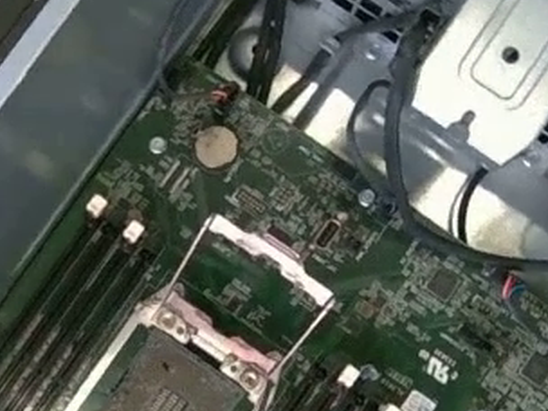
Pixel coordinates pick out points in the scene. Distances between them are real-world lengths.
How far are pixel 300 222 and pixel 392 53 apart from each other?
0.318 ft

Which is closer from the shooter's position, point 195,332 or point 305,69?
point 195,332

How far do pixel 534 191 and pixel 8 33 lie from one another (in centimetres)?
26.4

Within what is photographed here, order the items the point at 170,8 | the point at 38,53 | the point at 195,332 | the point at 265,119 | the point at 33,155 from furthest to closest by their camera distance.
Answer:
1. the point at 265,119
2. the point at 195,332
3. the point at 170,8
4. the point at 33,155
5. the point at 38,53

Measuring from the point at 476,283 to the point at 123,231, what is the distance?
164 mm

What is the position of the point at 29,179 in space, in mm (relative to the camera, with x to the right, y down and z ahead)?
(-93, -10, 268)

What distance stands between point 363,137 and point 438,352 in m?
0.109

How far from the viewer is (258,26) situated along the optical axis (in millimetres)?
365

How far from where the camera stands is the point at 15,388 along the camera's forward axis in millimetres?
316

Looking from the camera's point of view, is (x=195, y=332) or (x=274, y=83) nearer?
(x=195, y=332)

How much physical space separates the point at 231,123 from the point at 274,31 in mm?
51

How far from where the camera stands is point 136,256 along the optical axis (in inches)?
12.78

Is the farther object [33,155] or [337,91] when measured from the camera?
[337,91]

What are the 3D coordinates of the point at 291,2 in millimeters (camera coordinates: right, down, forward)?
(8, -102, 369)

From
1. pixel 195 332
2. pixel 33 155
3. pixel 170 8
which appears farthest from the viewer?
pixel 195 332

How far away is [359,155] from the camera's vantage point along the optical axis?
1.161 ft

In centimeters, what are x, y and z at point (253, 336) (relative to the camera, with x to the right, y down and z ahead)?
(-1.0, 6.0, 32.7)

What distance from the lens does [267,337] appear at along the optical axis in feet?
1.075

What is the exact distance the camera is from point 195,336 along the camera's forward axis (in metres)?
0.318

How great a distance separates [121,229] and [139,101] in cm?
6.1

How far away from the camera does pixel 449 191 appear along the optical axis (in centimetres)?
35.7

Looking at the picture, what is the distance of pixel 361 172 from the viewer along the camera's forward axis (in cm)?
34.0

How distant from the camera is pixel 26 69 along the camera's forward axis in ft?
0.617
